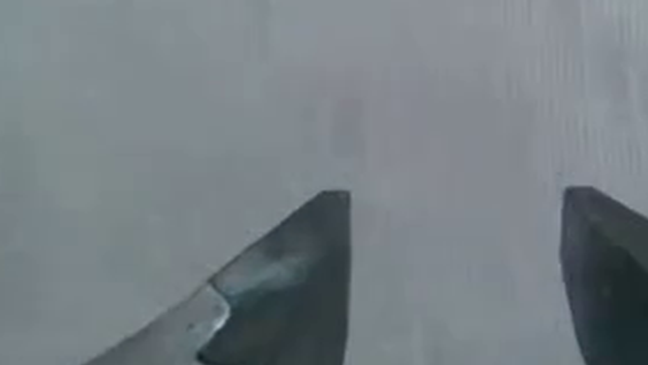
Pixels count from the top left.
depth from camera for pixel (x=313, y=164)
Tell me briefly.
17.0 cm or so.
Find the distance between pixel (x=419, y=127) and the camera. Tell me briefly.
Its depth is about 17.1 cm.
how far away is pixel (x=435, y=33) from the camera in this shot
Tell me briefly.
17.2 cm.
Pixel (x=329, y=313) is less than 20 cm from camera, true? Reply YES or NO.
YES
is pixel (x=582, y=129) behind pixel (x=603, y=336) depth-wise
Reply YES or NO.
YES
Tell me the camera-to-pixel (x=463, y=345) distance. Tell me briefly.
16.9 cm, roughly.
